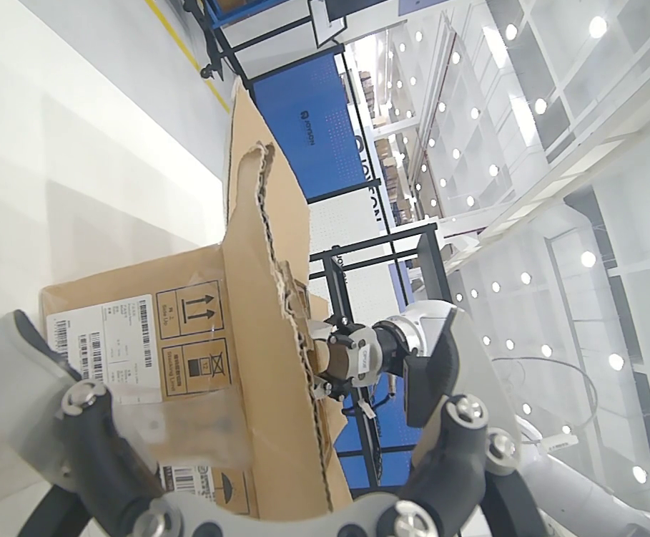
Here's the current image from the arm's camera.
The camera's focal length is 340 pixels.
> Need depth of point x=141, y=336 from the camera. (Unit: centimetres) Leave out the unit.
20.9
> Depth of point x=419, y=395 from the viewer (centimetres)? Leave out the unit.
35.3
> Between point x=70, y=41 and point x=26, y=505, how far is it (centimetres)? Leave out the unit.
166.2
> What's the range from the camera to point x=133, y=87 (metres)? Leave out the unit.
1.618
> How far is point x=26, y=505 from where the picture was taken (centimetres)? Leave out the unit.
18.5
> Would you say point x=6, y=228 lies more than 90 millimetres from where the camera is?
yes
